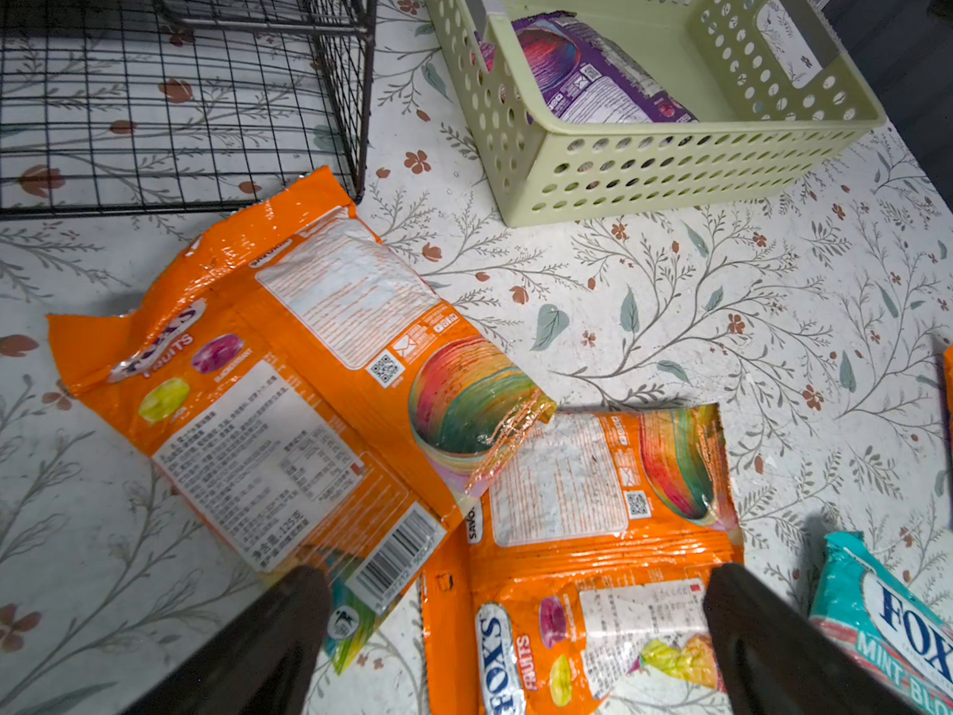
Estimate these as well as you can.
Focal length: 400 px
lateral move to align with the basket at column 565, row 172:
0.029 m right
the purple candy bag at column 597, row 87 side-to-side offset from the jaws:
0.057 m right
the orange candy bag at column 323, row 406 offset from the jaw tips along pointing direction:
0.073 m
the purple candy bag at column 597, row 87 z distance from camera:
0.267 m
the basket at column 565, row 172 forward distance from tips along the gripper's axis:
0.169 m
hand-cam up/down offset from the gripper axis to the purple candy bag at column 597, row 87:
0.117 m up
required lateral move for the orange candy bag at column 323, row 406:
Left
